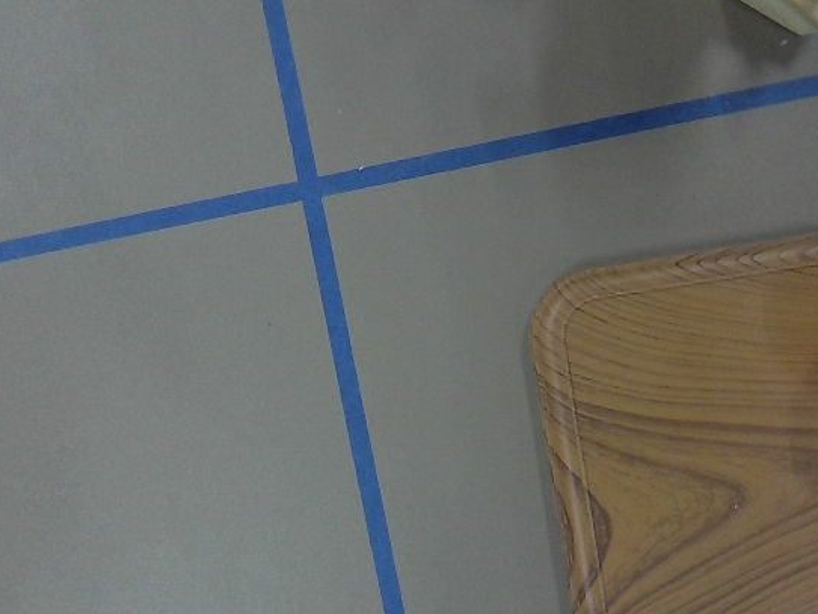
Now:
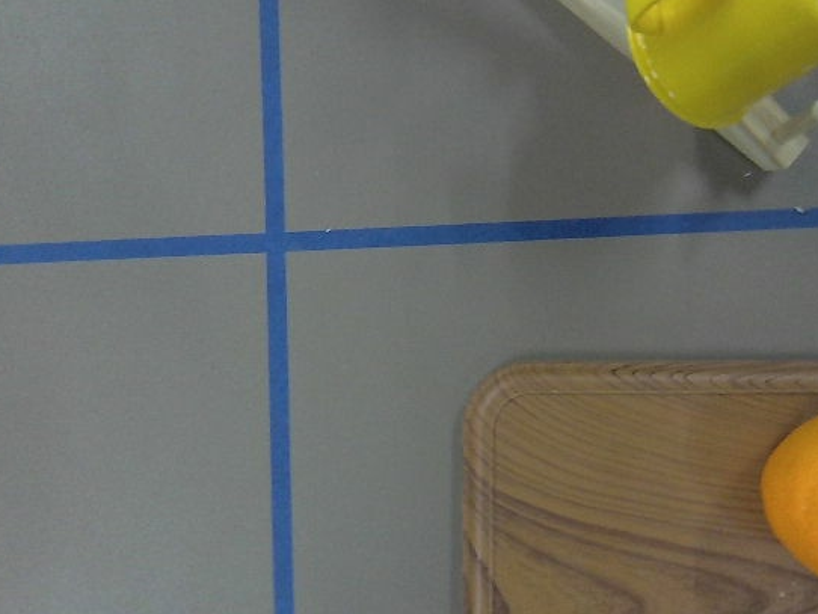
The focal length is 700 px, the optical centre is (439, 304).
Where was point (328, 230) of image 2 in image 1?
[362, 167]
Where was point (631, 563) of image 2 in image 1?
[724, 453]
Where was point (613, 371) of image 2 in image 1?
[677, 264]
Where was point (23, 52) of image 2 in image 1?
[20, 35]
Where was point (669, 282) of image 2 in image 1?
[719, 165]
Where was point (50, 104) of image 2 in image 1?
[57, 84]
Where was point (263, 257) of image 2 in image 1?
[300, 205]
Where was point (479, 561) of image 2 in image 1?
[571, 474]
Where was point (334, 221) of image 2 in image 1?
[366, 157]
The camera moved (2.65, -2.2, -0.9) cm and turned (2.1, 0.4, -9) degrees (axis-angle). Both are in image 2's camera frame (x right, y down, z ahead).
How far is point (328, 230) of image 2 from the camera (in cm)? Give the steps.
Same point in image 1: (362, 167)
Lens distortion: small
Corrected for the turn = (362, 167) rotated by (-2.1, -0.4, 9) degrees = (378, 183)
Parallax in x = 378 - 328 = 50 px
Pixels from centre = 378 - 439 = -61 px
Depth = (focal length * move right - pixels from centre * move ahead) / parallax = (700 * 2.65 - (-61) * (-0.9)) / 50 = (1855 - 54.9) / 50 = 1800.1 / 50 = 36.0 cm
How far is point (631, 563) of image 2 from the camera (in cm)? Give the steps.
Same point in image 1: (724, 453)
Lens distortion: small
Corrected for the turn = (724, 453) rotated by (-2.1, -0.4, 9) degrees = (692, 522)
Parallax in x = 692 - 631 = 61 px
Pixels from centre = 692 - 439 = 253 px
Depth = (focal length * move right - pixels from centre * move ahead) / parallax = (700 * 2.65 - 253 * (-0.9)) / 61 = (1855 - (-227.7)) / 61 = 2082.7 / 61 = 34.1 cm
